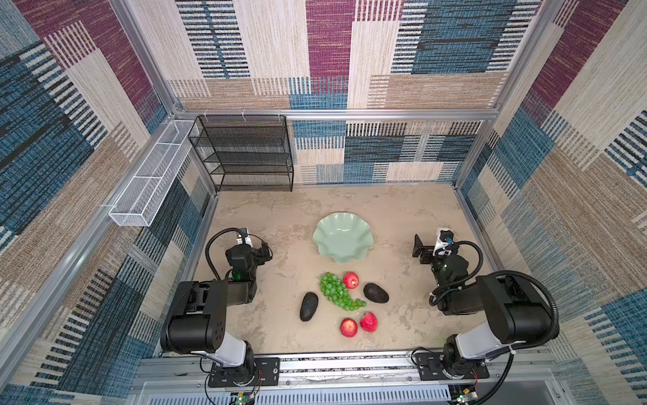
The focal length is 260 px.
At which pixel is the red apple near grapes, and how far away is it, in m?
(351, 280), 0.878 m
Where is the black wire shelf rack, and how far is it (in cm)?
(239, 153), 112.2 cm
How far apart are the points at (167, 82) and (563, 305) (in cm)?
141.5
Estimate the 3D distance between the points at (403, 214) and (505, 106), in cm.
54.2
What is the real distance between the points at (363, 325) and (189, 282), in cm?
52.5
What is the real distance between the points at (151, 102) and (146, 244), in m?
0.468
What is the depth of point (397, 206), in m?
1.154
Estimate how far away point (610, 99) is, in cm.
58.8
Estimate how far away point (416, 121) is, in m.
1.033
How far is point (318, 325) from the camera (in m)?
0.840
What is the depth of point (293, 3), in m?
0.706
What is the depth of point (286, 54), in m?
0.816
